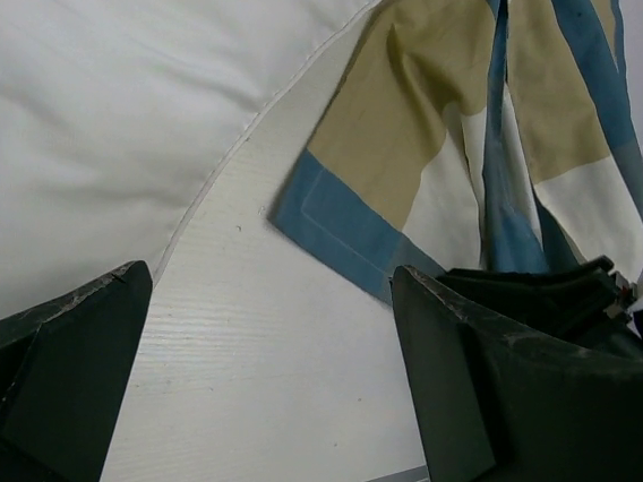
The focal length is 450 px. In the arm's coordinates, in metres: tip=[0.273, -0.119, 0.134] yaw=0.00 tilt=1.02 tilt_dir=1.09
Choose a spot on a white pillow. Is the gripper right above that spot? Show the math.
White pillow: pixel (101, 77)
Going straight down, the gripper lands at: (148, 250)
Error right in the image ≈ -0.042 m
Error up in the image ≈ 0.069 m
Image right, in the arm's axes = (cos(yaw), sin(yaw)) = (cos(0.00), sin(0.00)) = (1.000, 0.000)
Image up, in the arm's axes = (-sin(yaw), cos(yaw)) = (0.000, 1.000)
Move = error right × image right + error up × image up = -0.042 × (1.000, 0.000) + 0.069 × (0.000, 1.000) = (-0.042, 0.069) m
Target = tip + move = (0.273, -0.119) + (-0.042, 0.069) = (0.231, -0.050) m
Length of the move = √((-0.042)² + 0.069²) = 0.081 m
Lined up (within 0.02 m)? 0.081 ≥ 0.02, so no
